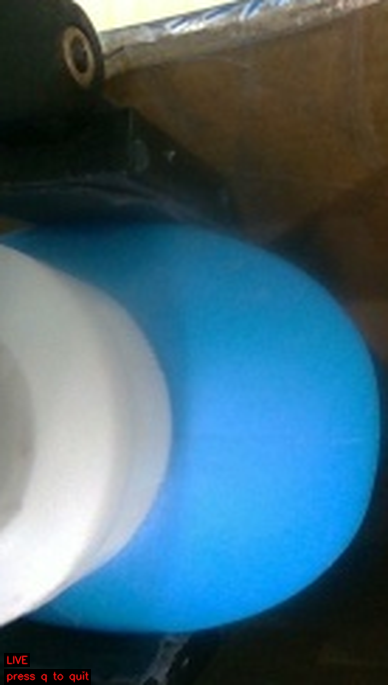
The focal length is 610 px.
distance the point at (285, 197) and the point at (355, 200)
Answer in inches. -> 0.7
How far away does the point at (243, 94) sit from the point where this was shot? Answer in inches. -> 3.5
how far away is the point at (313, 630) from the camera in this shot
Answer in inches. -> 4.1
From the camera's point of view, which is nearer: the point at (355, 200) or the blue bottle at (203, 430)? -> blue bottle at (203, 430)
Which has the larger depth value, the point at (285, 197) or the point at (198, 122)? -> point at (285, 197)
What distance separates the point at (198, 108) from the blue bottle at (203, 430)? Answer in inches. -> 1.5
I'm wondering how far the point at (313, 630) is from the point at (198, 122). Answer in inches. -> 3.4
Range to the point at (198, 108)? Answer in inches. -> 2.9
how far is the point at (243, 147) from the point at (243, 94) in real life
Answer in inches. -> 0.4
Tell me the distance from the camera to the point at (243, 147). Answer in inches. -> 3.3
